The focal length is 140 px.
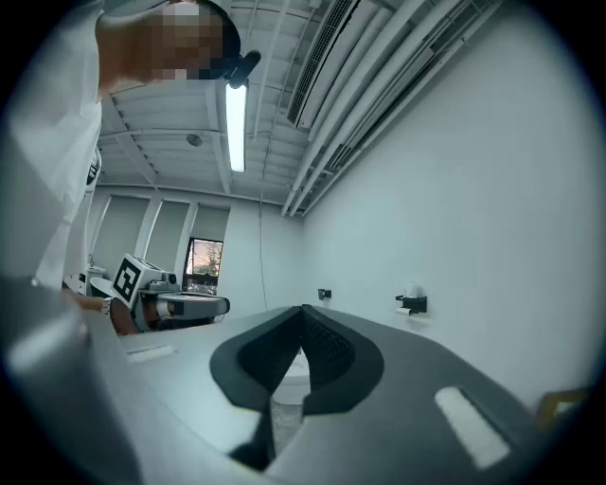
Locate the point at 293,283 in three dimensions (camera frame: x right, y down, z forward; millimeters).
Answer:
(-216, 874, 2743)

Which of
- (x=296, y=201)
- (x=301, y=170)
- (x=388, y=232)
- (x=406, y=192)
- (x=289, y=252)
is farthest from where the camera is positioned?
(x=289, y=252)

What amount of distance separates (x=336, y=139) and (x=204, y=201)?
270.3 cm

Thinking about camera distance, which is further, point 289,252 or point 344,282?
point 289,252

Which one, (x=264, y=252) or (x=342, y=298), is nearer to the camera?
(x=342, y=298)

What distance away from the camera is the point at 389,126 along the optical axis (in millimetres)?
1040

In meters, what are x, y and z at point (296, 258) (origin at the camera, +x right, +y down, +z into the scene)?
(-0.147, 0.386, 2.906)

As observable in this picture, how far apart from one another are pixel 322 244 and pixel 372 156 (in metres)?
1.35

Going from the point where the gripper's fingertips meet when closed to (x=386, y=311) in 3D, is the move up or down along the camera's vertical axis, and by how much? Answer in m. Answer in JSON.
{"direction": "down", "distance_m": 0.497}

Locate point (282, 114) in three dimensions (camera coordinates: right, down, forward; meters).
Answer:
(-0.243, -1.421, 1.315)

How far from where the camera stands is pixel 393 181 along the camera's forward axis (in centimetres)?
103.4

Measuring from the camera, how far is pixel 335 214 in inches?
74.91

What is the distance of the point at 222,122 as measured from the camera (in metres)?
1.30

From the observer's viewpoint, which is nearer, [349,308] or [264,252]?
[349,308]

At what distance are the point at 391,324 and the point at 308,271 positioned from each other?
178.9 cm

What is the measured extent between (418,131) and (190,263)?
12.483 feet

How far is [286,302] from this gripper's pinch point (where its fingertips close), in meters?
2.78

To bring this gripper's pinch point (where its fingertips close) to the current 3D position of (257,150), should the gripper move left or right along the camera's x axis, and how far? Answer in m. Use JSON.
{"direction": "left", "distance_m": 0.676}

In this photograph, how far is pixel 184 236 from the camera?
89.58 inches

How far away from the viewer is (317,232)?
238.7cm

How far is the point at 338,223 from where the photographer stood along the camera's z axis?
180.5 cm

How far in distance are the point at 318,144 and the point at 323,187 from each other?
3.197ft

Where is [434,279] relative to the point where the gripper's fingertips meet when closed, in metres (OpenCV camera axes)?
(0.776, 0.188, 0.553)

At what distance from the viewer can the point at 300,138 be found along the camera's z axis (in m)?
1.67

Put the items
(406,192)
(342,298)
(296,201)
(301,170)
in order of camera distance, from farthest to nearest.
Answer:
1. (296,201)
2. (301,170)
3. (342,298)
4. (406,192)

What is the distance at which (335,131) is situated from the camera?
4.133 feet

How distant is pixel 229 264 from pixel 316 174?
212.6 centimetres
